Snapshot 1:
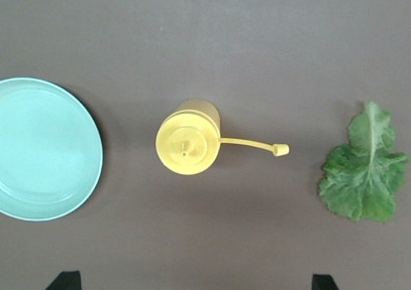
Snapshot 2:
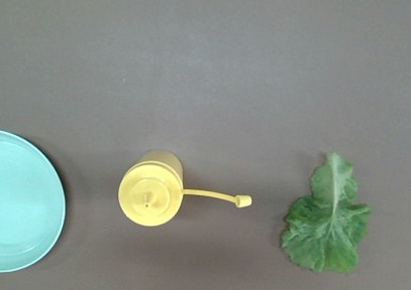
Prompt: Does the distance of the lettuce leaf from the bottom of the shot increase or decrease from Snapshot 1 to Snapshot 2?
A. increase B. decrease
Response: B

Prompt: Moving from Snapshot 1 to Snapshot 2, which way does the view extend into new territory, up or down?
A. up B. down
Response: A

